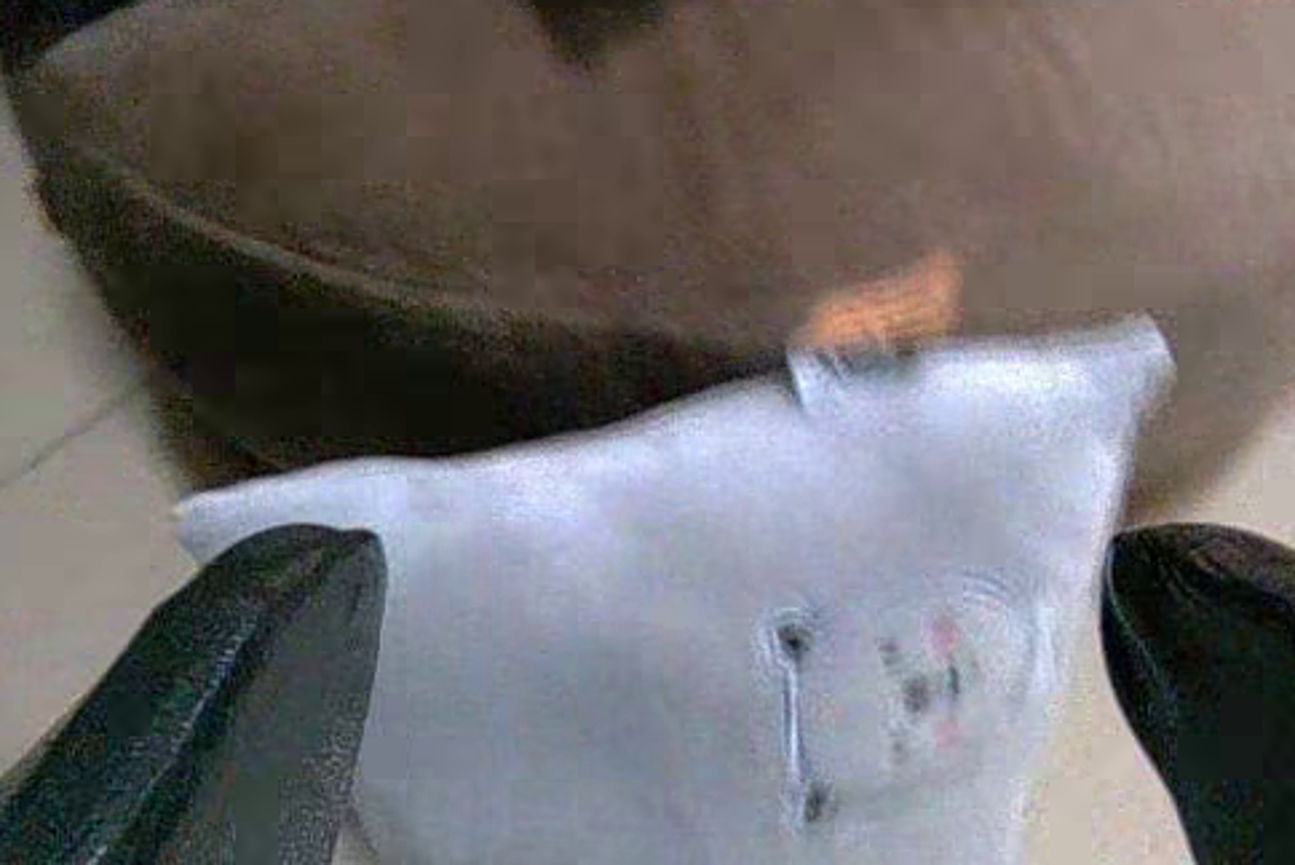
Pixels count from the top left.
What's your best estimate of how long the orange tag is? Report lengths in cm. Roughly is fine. 6 centimeters
